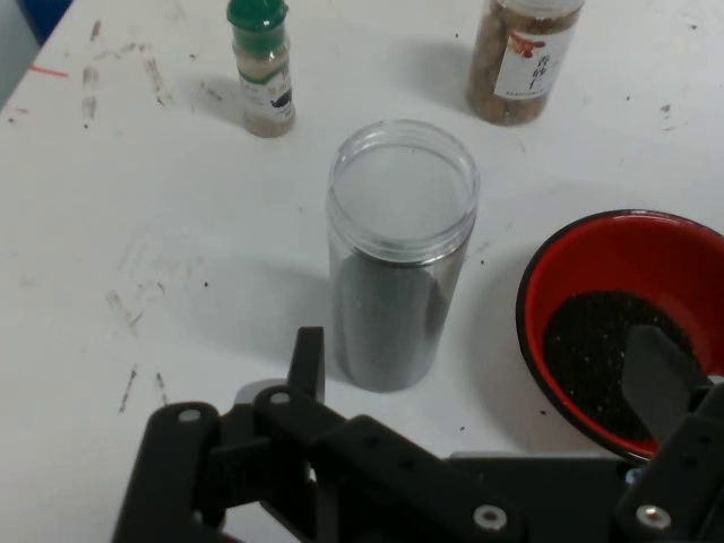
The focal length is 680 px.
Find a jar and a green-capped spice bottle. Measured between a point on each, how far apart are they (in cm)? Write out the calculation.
Jar: pixel (524, 34), depth ≈ 43.7 cm
Green-capped spice bottle: pixel (257, 19), depth ≈ 41.8 cm
Difference in the image plane ≈ 16.6 cm
Depth difference = 43.7 − 41.8 = 1.9 cm
Total distance = √(difference in the image plane² + depth difference²) = √(16.6² + 1.9²) = 16.7 cm
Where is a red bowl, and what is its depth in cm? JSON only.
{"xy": [662, 257], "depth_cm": 42.0}
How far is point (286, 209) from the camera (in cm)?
47.3
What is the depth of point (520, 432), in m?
0.40
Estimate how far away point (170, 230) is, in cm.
46.3
